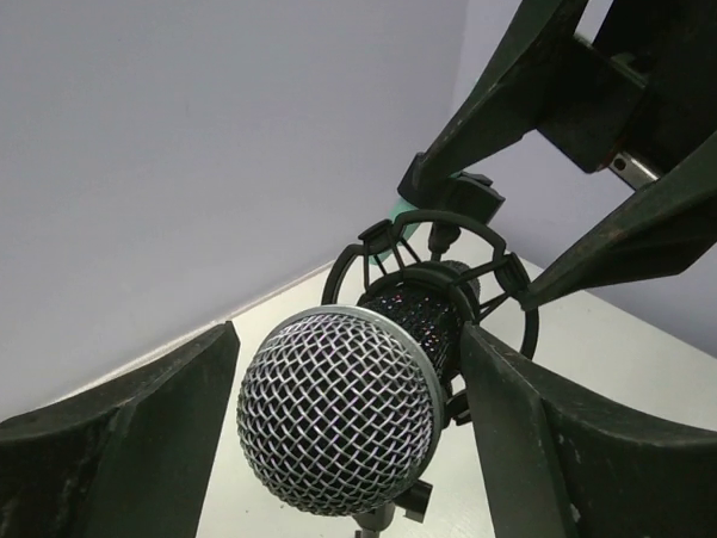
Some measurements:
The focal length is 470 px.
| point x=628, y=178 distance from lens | 21.3 centimeters |
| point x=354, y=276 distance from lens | 84.0 centimeters |
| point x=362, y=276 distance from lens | 84.0 centimeters |
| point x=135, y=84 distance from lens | 51.0 centimeters |
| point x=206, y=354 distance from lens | 12.3 centimeters |
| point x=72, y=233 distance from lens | 53.5 centimeters |
